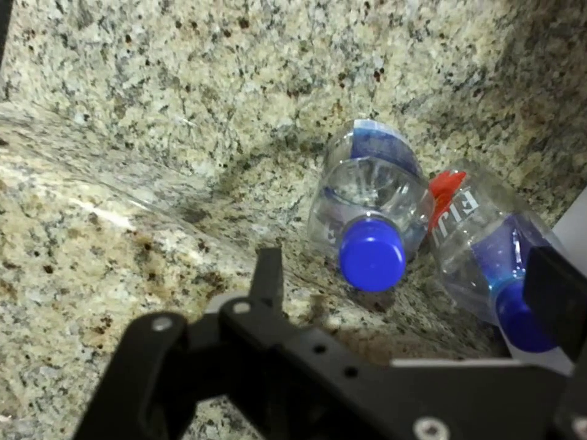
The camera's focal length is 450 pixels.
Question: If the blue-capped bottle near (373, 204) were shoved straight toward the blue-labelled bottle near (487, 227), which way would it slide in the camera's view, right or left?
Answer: right

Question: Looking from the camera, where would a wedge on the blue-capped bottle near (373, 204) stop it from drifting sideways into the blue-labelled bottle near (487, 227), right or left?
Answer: right

